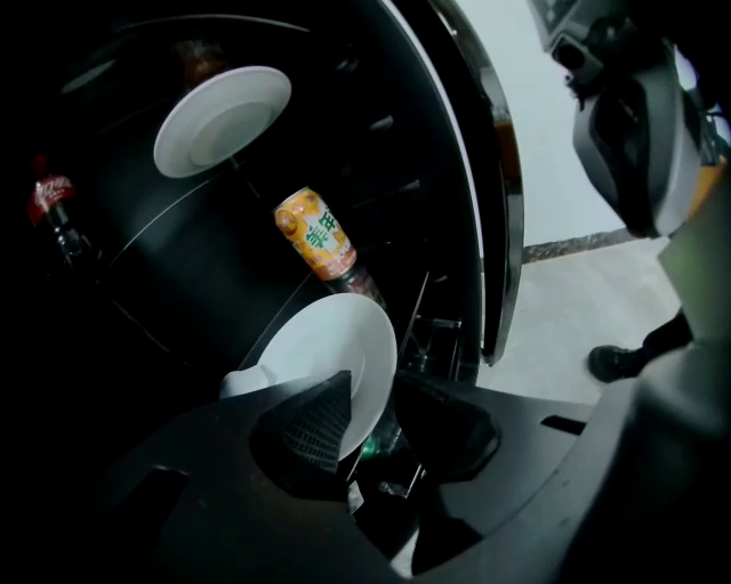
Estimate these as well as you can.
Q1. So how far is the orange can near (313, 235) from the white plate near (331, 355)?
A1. The segment joining the orange can near (313, 235) and the white plate near (331, 355) has a length of 13.3 centimetres.

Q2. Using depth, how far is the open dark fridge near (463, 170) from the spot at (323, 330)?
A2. The open dark fridge near (463, 170) and the spot at (323, 330) sit about 20.7 centimetres from each other.

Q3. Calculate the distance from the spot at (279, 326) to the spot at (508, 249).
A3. The direct distance between the spot at (279, 326) and the spot at (508, 249) works out to 35.3 centimetres.

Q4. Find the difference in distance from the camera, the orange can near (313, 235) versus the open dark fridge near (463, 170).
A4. From the camera, the orange can near (313, 235) is more distant than the open dark fridge near (463, 170) by 5.0 centimetres.

